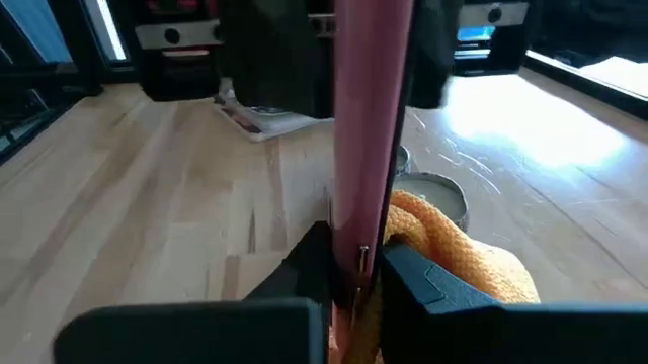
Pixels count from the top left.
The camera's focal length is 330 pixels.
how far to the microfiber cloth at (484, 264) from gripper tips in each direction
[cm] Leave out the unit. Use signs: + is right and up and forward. 3.6, 0.0, -1.6
